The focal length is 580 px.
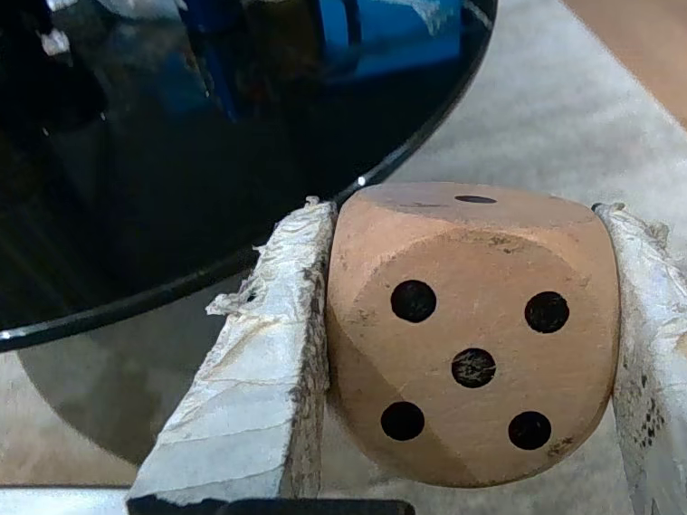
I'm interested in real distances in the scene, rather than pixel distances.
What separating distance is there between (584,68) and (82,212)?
1083mm

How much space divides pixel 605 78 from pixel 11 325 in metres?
1.162

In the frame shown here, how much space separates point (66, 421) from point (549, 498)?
0.647m

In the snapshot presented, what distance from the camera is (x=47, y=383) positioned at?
884 mm

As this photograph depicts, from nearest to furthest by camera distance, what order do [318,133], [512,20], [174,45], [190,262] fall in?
[190,262] < [318,133] < [174,45] < [512,20]

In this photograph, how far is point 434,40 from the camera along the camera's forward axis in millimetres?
572

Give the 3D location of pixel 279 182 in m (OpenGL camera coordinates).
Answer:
(-0.050, 0.059, -0.474)

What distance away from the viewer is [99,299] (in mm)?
421

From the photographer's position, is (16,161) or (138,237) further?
(16,161)

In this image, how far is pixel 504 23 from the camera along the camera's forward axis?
1332 millimetres

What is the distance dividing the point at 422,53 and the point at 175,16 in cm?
28.0

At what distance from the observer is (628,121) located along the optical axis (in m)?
1.074

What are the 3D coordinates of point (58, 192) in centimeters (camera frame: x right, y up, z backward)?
(-22.9, 5.3, -50.1)

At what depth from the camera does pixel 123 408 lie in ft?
2.769

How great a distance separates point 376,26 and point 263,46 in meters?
0.116

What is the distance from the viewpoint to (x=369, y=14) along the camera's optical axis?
2.022 ft

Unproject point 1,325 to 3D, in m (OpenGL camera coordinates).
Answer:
(-0.227, -0.046, -0.419)

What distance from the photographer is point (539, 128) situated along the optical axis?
1.072 metres

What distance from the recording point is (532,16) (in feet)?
4.423

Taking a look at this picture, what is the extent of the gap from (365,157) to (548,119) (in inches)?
28.87

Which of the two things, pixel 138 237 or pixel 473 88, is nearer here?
pixel 138 237

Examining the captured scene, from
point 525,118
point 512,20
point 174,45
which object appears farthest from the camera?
point 512,20

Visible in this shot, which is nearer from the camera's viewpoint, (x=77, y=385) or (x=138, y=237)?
(x=138, y=237)
